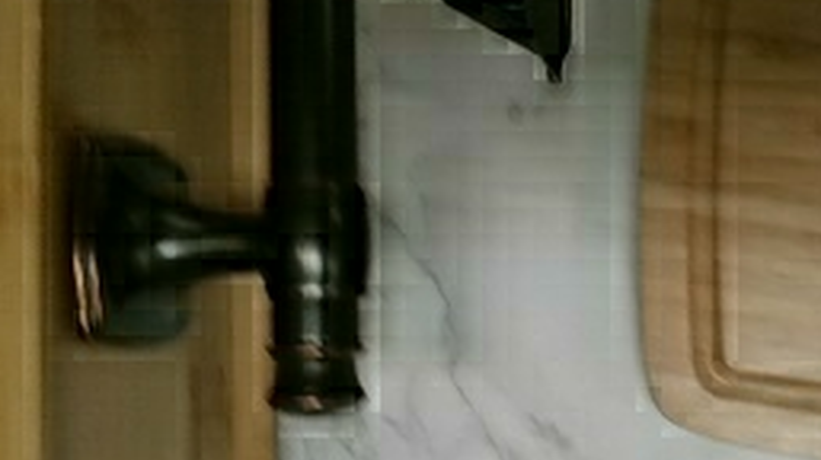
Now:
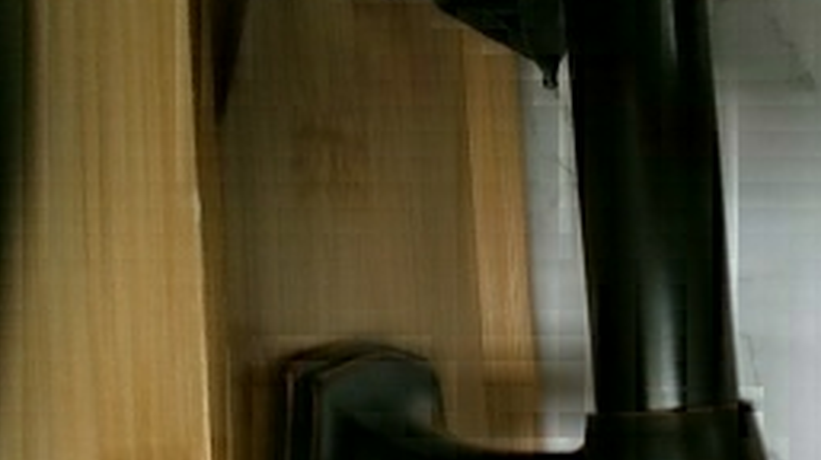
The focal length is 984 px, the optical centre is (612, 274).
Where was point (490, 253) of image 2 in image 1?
[239, 116]
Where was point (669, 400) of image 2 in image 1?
[312, 184]
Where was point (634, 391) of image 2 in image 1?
[292, 172]
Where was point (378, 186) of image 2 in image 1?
[154, 48]
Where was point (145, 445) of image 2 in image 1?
[1, 144]
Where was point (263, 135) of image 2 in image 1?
out of view
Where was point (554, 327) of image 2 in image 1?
hidden
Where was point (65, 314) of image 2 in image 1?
out of view
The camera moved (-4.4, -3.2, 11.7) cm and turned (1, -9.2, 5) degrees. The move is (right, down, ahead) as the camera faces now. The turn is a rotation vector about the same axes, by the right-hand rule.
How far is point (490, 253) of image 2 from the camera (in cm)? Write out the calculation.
Same point in image 1: (239, 116)
Lens distortion: small
Without the rotation = (239, 116) rotated by (-1, 9.2, -5) degrees = (400, 165)
Disparity in x = 400 - 490 = -90 px
Pixels from centre = 400 - 612 = -212 px
Depth = (focal length × move right - pixels from centre × move ahead) / disparity = (984 × (-4.4) - (-212) × 11.7) / (-90) = (-4329.6 - (-2480.4)) / (-90) = -1849.2 / (-90) = 20.5 cm
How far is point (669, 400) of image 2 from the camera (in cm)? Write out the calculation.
Same point in image 1: (312, 184)
Lens distortion: small
Without the rotation = (312, 184) rotated by (-1, 9.2, -5) degrees = (472, 223)
Disparity in x = 472 - 669 = -197 px
Pixels from centre = 472 - 612 = -140 px
Depth = (focal length × move right - pixels from centre × move ahead) / disparity = (984 × (-4.4) - (-140) × 11.7) / (-197) = (-4329.6 - (-1638)) / (-197) = -2691.6 / (-197) = 13.7 cm
